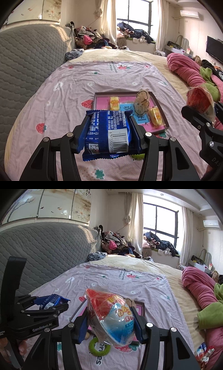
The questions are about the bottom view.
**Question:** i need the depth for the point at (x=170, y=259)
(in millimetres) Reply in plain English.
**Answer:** It's about 2174 millimeters away.

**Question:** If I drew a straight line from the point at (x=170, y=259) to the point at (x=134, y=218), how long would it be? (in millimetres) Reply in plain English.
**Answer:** The distance is about 1696 millimeters.

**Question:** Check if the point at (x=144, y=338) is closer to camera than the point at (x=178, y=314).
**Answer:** yep

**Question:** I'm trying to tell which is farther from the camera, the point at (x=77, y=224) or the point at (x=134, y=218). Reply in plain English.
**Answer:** That would be the point at (x=134, y=218).

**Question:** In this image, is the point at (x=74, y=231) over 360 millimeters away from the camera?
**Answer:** yep

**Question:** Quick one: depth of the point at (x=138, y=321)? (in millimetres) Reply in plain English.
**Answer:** 79 millimeters.

